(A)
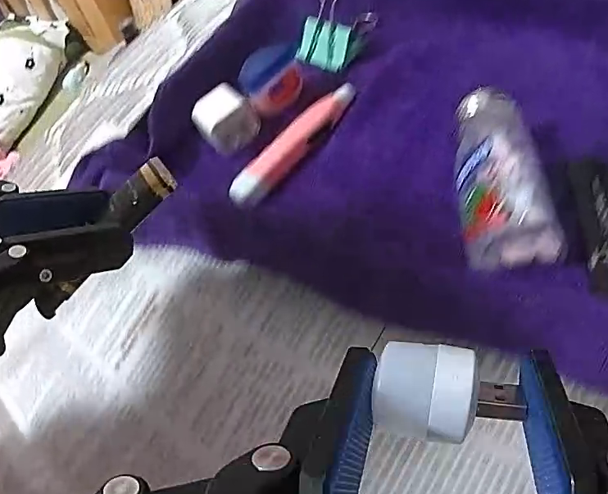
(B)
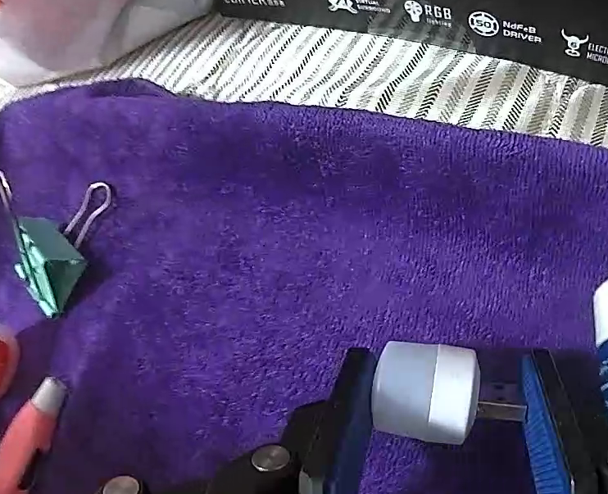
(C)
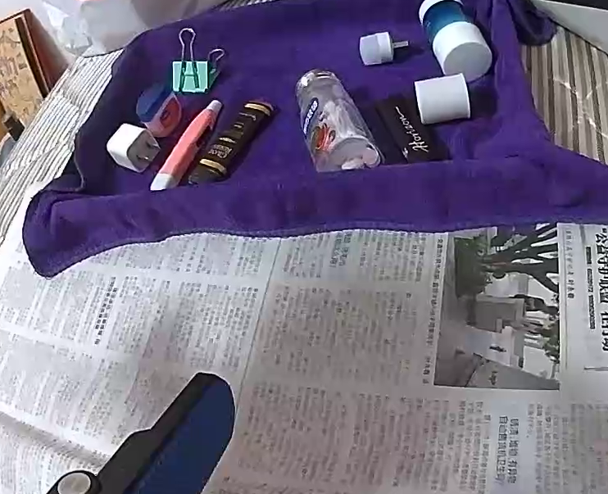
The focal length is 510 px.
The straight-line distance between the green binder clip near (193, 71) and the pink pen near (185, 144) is 83 millimetres.
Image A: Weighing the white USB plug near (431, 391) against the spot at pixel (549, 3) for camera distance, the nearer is the white USB plug near (431, 391).
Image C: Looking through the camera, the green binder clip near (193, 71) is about 397 millimetres away.
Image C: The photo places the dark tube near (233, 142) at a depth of 341 millimetres.
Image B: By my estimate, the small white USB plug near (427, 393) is 103 millimetres from the camera.
